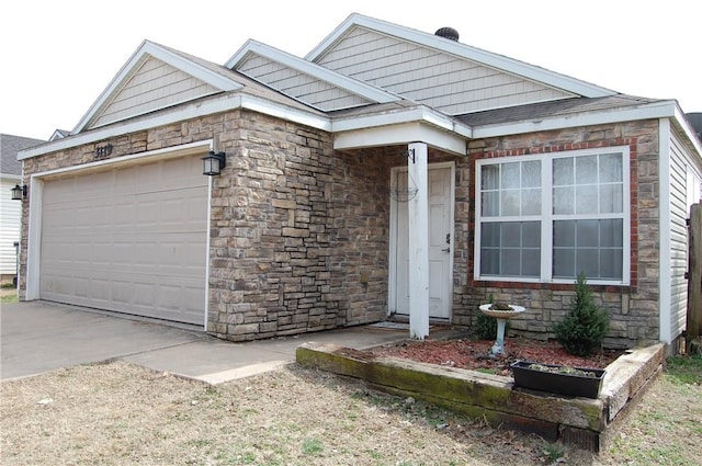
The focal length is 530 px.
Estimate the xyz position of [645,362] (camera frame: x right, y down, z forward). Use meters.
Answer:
(2.54, 1.12, 4.59)

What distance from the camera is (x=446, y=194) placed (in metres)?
7.74

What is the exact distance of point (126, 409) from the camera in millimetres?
3838

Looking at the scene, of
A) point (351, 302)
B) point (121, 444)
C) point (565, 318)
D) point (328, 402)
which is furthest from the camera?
point (351, 302)

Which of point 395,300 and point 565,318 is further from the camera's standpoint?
point 395,300

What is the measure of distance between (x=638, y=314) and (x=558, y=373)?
332 centimetres

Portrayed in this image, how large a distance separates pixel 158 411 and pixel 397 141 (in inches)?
169

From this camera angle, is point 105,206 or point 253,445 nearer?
point 253,445

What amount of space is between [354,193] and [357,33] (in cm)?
417

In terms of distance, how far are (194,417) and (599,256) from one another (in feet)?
16.5

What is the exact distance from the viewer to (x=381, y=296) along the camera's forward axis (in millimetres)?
8172

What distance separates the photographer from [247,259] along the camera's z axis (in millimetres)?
6184

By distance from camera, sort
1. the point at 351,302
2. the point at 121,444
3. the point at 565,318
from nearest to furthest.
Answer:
the point at 121,444 < the point at 565,318 < the point at 351,302

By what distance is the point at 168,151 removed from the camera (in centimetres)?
713

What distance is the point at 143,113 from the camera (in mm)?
9070

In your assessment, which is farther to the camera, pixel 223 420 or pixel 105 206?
pixel 105 206

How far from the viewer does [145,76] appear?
9.08 meters

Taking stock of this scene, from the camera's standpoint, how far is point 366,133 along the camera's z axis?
7027 millimetres

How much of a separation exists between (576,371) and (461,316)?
381 cm

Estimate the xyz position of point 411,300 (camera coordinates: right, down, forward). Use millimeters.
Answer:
(743, 830, 6484)

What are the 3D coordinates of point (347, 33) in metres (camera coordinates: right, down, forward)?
(-0.08, -3.90, 10.38)

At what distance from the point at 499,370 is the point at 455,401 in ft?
4.15

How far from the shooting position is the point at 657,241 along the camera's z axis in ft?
19.9
